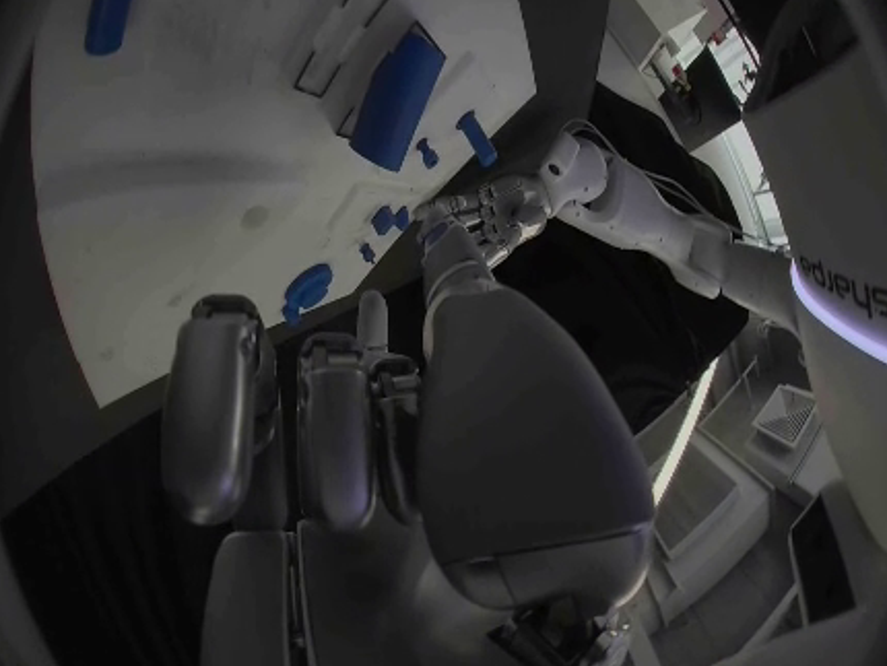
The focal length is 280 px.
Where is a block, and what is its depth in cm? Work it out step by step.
Pixel: (395, 100)
Edge pixels: (369, 162), (424, 31)
Apparent size = √((424 − 369)² + (162 − 31)²) = 142 px
Real size ≈ 6.5 cm
Distance from the camera = focal length × real size ÷ apparent size = 280 × 6.5 ÷ 142 = 12.8 cm
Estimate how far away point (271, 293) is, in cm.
27.4
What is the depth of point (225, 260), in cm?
16.4
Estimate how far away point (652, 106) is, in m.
1.004
